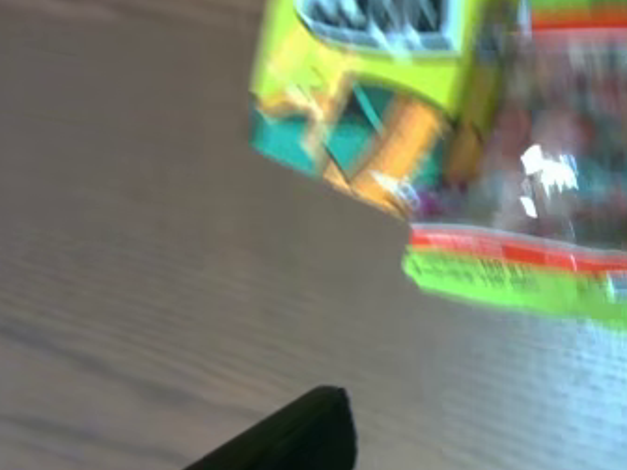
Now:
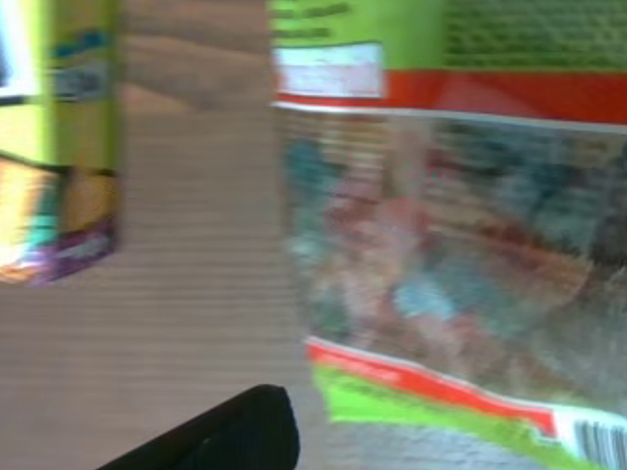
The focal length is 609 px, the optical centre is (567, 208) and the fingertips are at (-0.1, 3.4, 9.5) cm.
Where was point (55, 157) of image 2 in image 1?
[455, 108]
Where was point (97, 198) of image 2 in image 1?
[469, 150]
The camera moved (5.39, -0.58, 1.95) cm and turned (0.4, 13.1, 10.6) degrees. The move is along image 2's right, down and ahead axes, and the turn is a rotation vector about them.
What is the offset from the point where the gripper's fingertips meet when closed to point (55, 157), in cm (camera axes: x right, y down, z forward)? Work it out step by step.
Same point in image 1: (455, 108)
Lens distortion: small
Corrected for the turn = (455, 108) rotated by (-0.4, -13.1, -10.6) degrees = (285, 142)
Disparity in x = 285 - 55 = 230 px
Pixels from centre = 285 - 567 = -282 px
Depth = (focal length * move right - pixels from centre * move ahead) / disparity = (609 * 5.39 - (-282) * 1.95) / 230 = (3282.51 - (-549.9)) / 230 = 3832.41 / 230 = 16.7 cm
Right of the camera ~ -14.3 cm
Down from the camera ~ -1.4 cm
From the fingertips = (right, down, depth) - fingertips = (-14.3, -1.4, 16.7) - (-0.1, 3.4, 9.5) = (-14.2, -4.8, 7.2) cm
Would closing now pinch that exact spot? no
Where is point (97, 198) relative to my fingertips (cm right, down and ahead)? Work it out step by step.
Same point in image 1: (469, 150)
Lens distortion: small
Corrected for the turn = (469, 150) rotated by (-0.4, -13.1, -10.6) degrees = (309, 184)
Disparity in x = 309 - 97 = 212 px
Pixels from centre = 309 - 567 = -258 px
Depth = (focal length * move right - pixels from centre * move ahead) / disparity = (609 * 5.39 - (-258) * 1.95) / 212 = (3282.51 - (-503.1)) / 212 = 3785.61 / 212 = 17.9 cm
Right of the camera ~ -14.0 cm
Down from the camera ~ -0.3 cm
From the fingertips = (right, down, depth) - fingertips = (-14.0, -0.3, 17.9) - (-0.1, 3.4, 9.5) = (-13.9, -3.7, 8.4) cm
Would closing now pinch that exact spot? no
